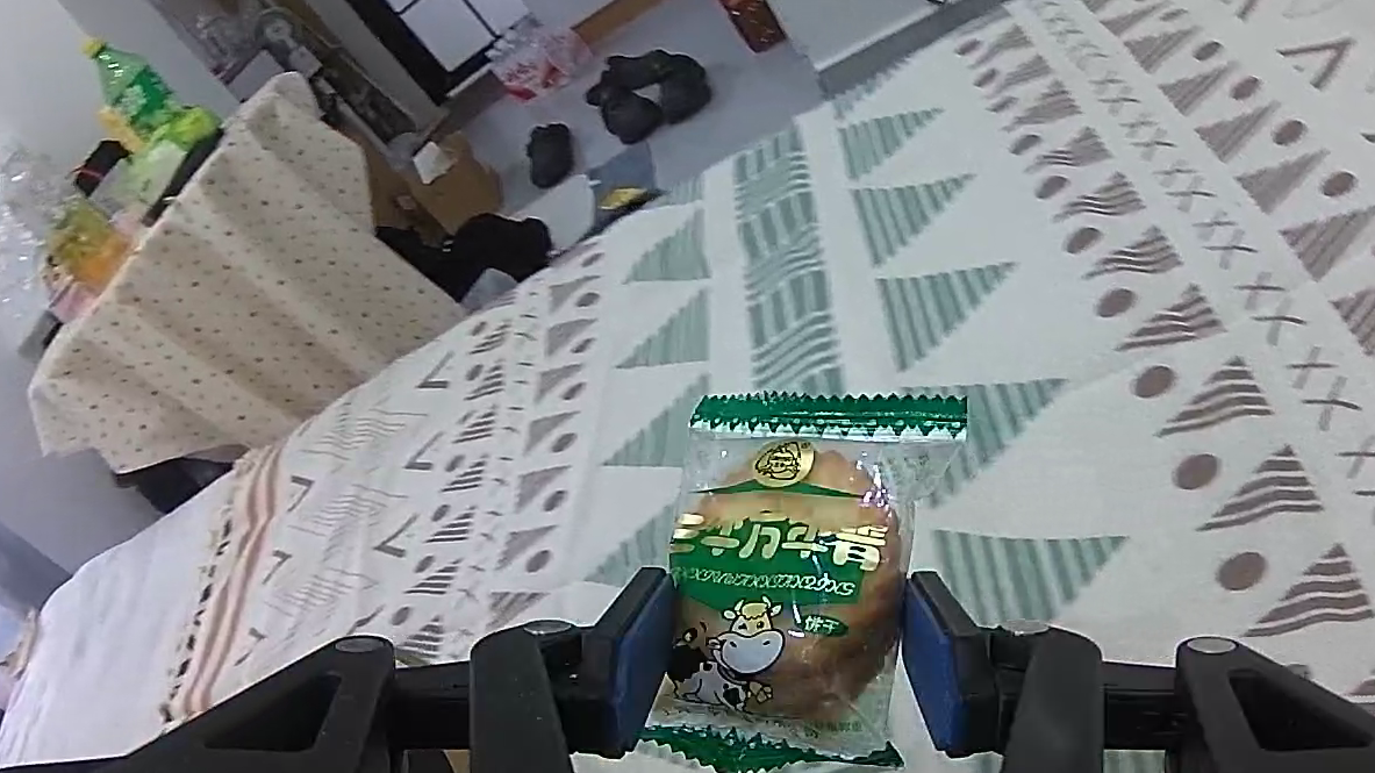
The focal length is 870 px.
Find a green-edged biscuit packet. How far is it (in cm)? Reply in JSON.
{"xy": [794, 529], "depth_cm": 13.0}
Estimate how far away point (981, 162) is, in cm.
47.0
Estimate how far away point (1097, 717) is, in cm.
7.4
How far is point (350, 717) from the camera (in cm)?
7.2
